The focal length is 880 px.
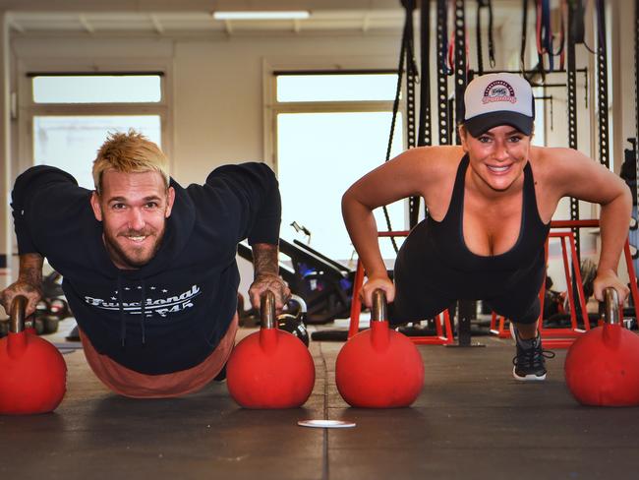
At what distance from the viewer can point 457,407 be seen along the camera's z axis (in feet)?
8.25

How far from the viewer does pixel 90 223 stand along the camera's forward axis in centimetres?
239

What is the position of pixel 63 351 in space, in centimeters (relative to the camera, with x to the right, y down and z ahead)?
(-150, 65, 516)

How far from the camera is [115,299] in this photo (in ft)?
8.11

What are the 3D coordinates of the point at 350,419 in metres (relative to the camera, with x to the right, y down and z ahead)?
(0.08, 0.46, 2.27)

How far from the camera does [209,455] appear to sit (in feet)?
5.91

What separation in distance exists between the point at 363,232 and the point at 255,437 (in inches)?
36.2

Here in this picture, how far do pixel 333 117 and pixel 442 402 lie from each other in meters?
8.97

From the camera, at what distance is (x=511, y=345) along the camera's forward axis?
199 inches

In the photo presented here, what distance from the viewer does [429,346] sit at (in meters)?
4.98

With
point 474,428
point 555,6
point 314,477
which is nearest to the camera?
point 314,477

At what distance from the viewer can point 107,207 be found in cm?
233

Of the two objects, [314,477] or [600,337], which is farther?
[600,337]

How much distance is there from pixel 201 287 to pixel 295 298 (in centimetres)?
278

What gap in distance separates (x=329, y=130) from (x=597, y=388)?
913 cm

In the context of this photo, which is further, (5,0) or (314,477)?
(5,0)

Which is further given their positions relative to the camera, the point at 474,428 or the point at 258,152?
the point at 258,152

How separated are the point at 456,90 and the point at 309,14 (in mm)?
5601

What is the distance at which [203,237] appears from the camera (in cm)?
246

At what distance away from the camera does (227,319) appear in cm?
284

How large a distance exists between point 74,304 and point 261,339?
1.98ft

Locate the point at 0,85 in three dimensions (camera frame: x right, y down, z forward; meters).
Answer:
(-3.59, -1.74, 9.91)

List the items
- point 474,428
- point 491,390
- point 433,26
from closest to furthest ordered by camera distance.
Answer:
1. point 474,428
2. point 491,390
3. point 433,26
